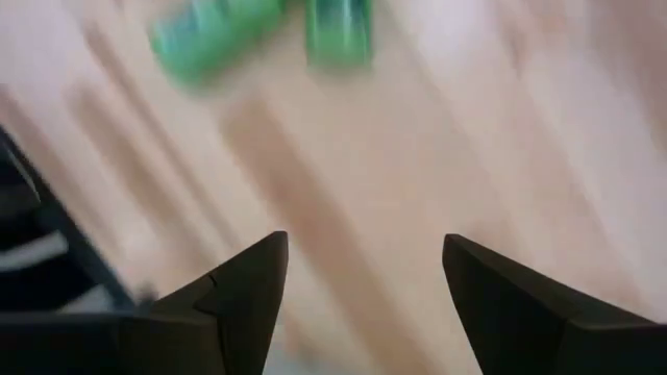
Prompt: Let me know the depth of the green bottle at 339,47. I need it in cm. Format: JSON
Response: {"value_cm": 19.8}

Prompt: How far must the end effector travel sideways and vertically to aim directly at the green bottle at 339,47, in cm? Format: JSON Use signs: + is right and up.
Response: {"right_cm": -0.8, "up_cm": 6.4}

